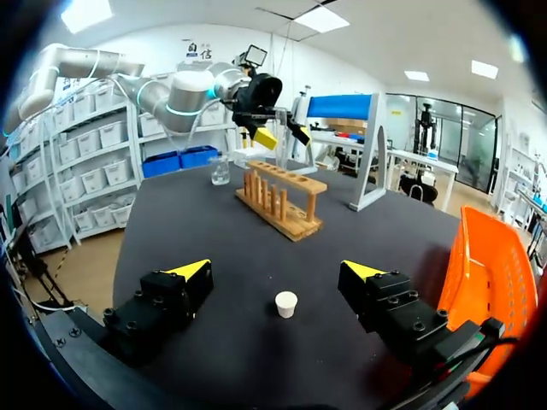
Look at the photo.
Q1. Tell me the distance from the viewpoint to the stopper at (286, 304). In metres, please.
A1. 0.152 metres

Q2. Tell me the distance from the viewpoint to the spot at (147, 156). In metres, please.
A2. 1.837 metres

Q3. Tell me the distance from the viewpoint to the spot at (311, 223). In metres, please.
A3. 0.310 metres

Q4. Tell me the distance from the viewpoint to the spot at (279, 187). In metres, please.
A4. 0.508 metres

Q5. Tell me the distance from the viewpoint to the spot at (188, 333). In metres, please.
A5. 0.131 metres

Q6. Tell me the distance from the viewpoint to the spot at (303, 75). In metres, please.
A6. 2.722 metres

